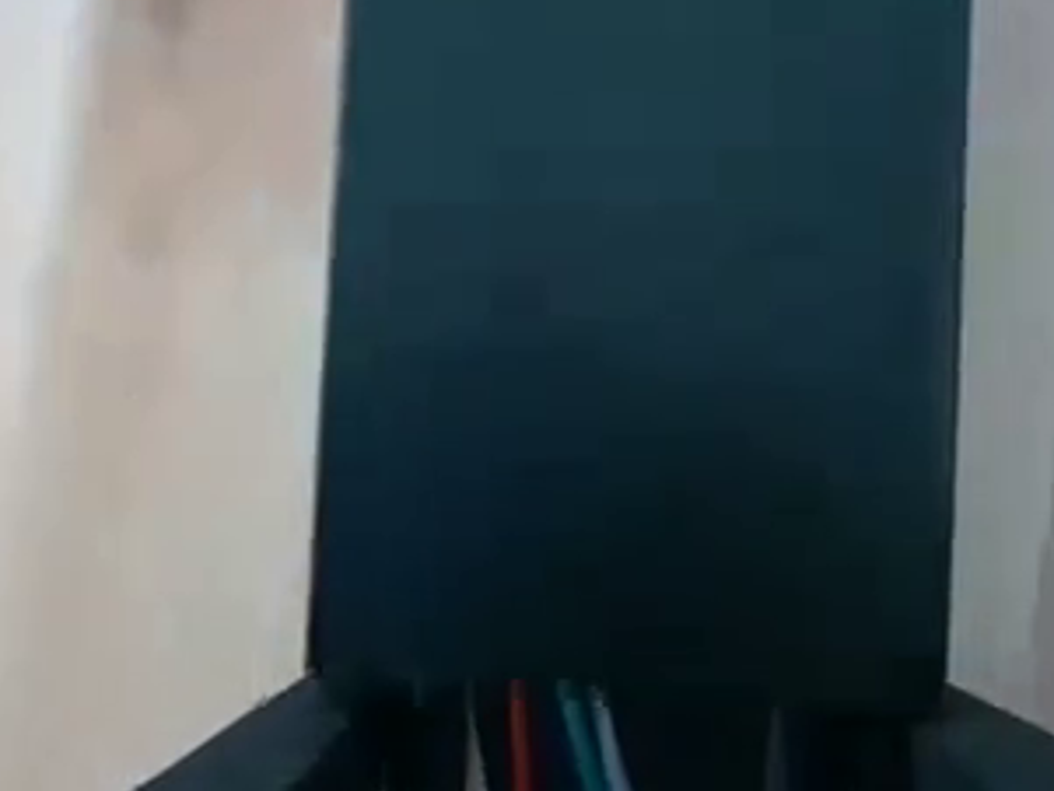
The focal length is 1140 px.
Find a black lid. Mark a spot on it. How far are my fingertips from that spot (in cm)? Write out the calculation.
Where the fingertips would meet: at (604, 705), depth ≈ 11.0 cm
Black lid: at (642, 407), depth ≈ 8.7 cm
Forward = object depth - fingertip depth = 8.7 - 11.0 = -2.3 cm
Right of the fingertips ≈ 0.1 cm
Down from the fingertips ≈ -2.7 cm
Total distance = √(forward² + right² + down²) = √((-2.3)² + 0.1² + (-2.7)²) = 3.5 cm
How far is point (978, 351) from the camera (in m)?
0.151
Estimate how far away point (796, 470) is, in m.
0.085
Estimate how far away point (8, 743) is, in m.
0.153
